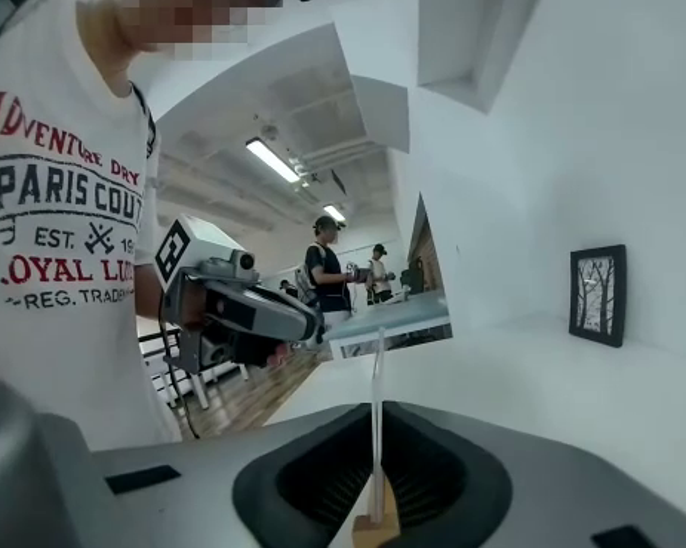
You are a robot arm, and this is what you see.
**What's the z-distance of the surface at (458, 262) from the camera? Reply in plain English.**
The surface at (458, 262) sits about 51.8 cm away.

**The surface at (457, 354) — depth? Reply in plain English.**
Maybe 38.5 cm.

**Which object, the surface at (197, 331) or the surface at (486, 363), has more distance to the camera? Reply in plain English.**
The surface at (486, 363) is further.

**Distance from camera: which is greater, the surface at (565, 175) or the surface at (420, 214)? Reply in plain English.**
I'd go with the surface at (420, 214).

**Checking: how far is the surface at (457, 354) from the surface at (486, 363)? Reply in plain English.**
Straight line: 7.6 cm.

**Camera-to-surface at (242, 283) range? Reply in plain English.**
That's 25.0 cm.

